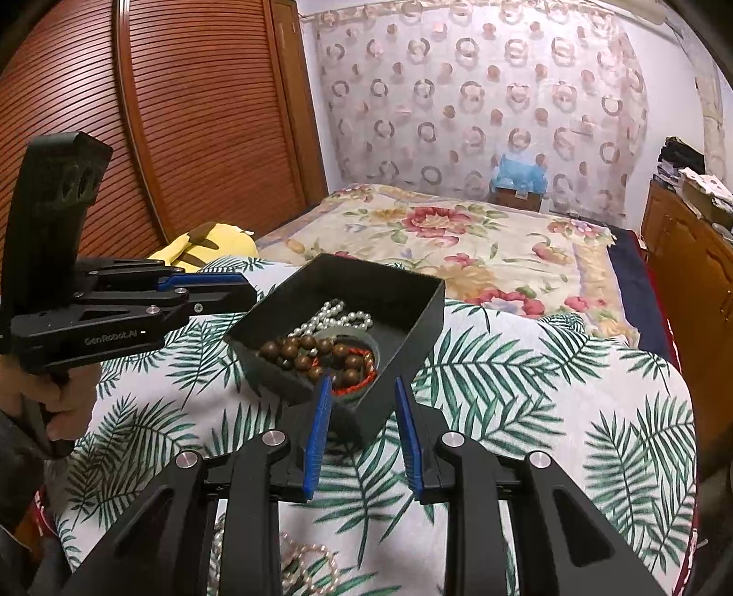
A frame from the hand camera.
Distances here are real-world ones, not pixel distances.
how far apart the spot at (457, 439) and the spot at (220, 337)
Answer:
11.2 inches
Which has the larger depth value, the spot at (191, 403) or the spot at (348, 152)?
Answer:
The spot at (348, 152)
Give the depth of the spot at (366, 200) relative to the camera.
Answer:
50.8 inches
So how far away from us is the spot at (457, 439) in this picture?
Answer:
3.0 inches
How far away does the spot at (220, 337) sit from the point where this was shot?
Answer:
11.4 inches
